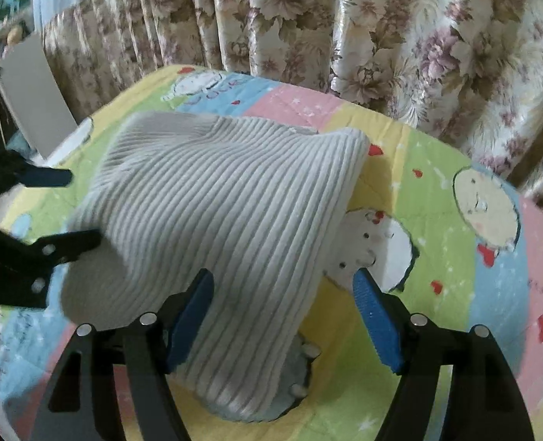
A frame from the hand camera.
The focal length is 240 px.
Is the surface at [108, 258] nearer the camera than the surface at [384, 133] is? (Y/N)
Y
Is the surface at [213, 140] nearer the camera than the surface at [400, 346] is? (Y/N)
N
Is the surface at [195, 358] nearer the camera than the surface at [357, 60] is? (Y/N)
Y
Please give distance of the surface at [400, 346] from the surface at [258, 147]. In cm, please.
18.8 cm
Does the surface at [258, 147] fall at a range of less than 10 cm from the camera? (Y/N)
N
distance from the surface at [213, 140] to the surface at [384, 133]? In cm, please.
22.6 cm
